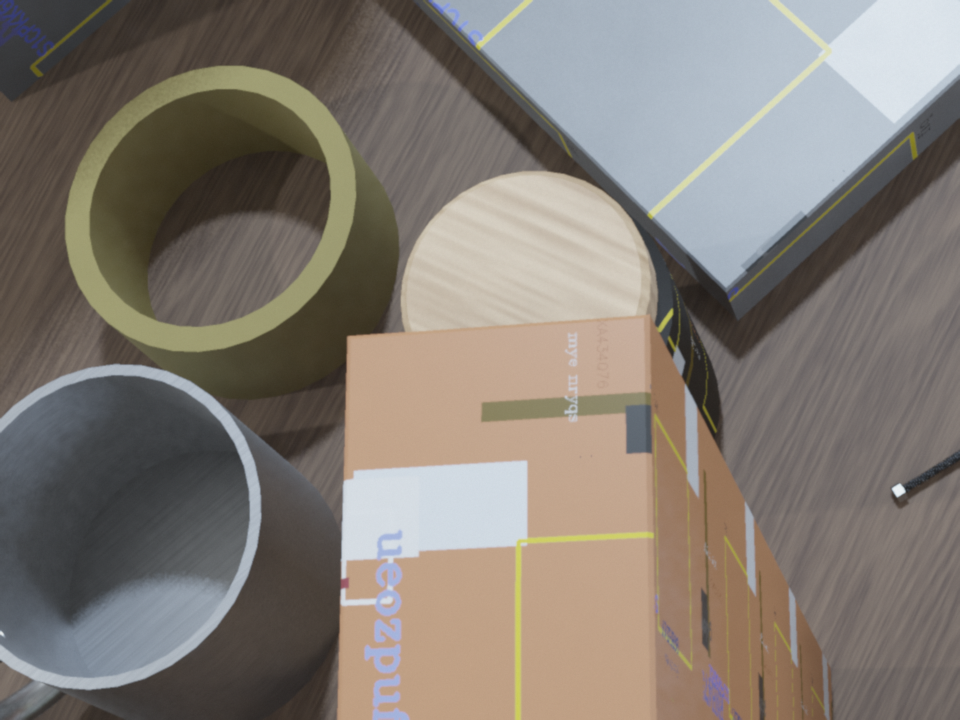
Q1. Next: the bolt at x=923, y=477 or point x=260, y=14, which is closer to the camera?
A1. the bolt at x=923, y=477

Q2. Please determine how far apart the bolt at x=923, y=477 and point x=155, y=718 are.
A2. 228 mm

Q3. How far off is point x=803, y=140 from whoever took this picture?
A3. 673 mm

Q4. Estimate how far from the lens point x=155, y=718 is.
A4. 658 mm

